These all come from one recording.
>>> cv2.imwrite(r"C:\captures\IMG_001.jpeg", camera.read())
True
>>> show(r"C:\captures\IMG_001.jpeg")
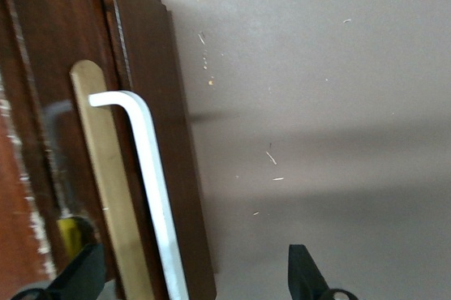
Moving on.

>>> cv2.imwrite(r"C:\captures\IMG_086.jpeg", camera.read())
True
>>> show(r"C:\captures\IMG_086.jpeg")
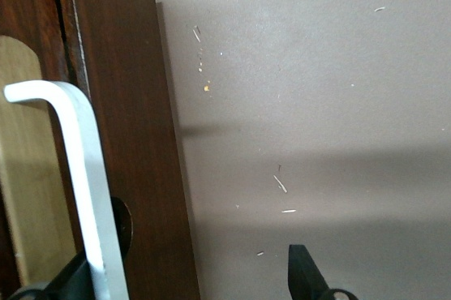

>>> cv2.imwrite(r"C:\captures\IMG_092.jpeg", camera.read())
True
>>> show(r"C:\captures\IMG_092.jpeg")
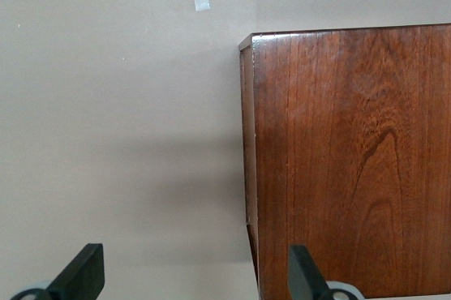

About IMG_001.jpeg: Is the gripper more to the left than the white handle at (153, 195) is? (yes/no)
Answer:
no
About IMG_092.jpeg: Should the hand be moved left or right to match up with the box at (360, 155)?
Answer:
right
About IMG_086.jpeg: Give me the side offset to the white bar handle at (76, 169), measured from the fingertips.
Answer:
For the white bar handle at (76, 169): 44 millimetres left.
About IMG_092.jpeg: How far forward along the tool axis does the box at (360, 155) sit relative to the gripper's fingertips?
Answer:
Close to 207 millimetres.
